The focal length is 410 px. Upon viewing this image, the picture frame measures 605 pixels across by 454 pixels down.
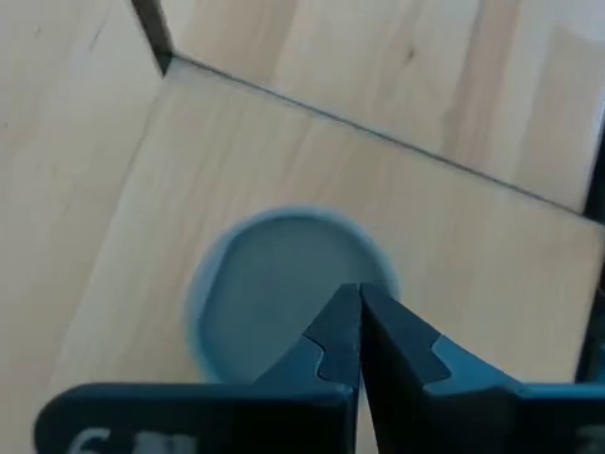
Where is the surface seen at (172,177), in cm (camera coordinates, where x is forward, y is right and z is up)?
(15.2, -4.8, 1.8)

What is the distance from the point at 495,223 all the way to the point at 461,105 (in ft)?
0.270

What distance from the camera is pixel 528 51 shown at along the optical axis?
22.9cm

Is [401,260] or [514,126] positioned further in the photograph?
[514,126]

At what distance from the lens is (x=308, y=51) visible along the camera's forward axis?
21.0cm

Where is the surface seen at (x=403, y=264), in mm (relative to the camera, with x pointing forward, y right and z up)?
(163, 41, -15)

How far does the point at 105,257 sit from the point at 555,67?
25.5 cm

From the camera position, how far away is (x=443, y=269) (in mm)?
166

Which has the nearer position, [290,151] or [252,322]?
[252,322]

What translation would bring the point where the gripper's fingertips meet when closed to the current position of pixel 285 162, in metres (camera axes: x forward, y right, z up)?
(0.050, -0.020, 0.045)

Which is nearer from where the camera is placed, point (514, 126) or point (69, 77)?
point (69, 77)

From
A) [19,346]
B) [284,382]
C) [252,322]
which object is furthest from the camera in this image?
[19,346]

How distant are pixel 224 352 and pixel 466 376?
0.094m

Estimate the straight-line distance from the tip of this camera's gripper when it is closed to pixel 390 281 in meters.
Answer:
0.057

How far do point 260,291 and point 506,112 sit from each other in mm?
177

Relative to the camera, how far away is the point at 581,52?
23.5 cm

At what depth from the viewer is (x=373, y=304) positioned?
89 millimetres

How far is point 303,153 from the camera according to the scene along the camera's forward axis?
16.1cm

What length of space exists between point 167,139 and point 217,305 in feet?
0.212

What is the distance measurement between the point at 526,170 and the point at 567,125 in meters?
0.040

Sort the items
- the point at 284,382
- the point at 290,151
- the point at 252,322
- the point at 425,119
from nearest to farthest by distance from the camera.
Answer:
the point at 284,382, the point at 252,322, the point at 290,151, the point at 425,119

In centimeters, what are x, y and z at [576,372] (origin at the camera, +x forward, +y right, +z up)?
(17.2, 12.0, -6.4)

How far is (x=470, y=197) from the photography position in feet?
0.557

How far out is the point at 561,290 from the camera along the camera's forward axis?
17.3cm

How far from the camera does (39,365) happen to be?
0.596ft

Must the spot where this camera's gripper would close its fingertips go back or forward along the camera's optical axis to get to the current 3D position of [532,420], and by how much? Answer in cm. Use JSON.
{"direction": "back", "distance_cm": 7.4}

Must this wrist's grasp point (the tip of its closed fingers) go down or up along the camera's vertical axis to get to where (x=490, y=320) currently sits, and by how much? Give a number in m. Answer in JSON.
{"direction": "down", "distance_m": 0.019}
